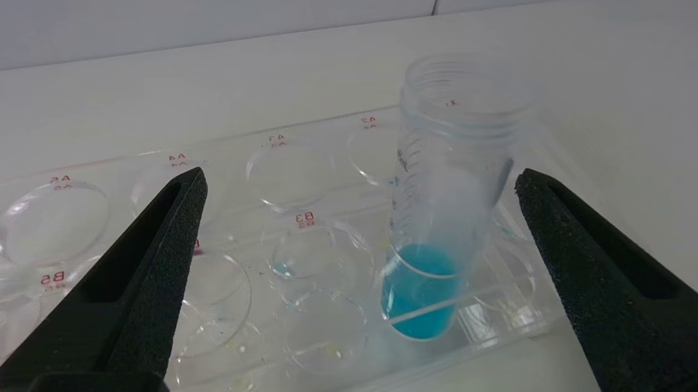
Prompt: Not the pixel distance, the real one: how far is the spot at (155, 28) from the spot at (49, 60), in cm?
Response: about 7.6 cm

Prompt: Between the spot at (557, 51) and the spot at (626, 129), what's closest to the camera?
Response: the spot at (626, 129)

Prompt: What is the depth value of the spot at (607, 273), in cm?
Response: about 8.1 cm

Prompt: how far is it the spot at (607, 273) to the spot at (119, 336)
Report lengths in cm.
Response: about 9.5 cm

